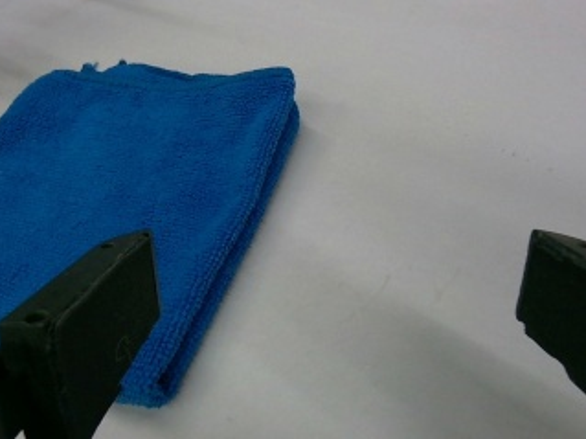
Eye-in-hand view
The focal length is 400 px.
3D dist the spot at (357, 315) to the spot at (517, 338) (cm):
5.2
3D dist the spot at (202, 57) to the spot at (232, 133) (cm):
9.6
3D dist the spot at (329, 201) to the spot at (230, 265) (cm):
5.0
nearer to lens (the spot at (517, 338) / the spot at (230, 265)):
spot at (517, 338)
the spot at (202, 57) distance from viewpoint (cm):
25.5
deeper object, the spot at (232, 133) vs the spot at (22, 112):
spot at (22, 112)
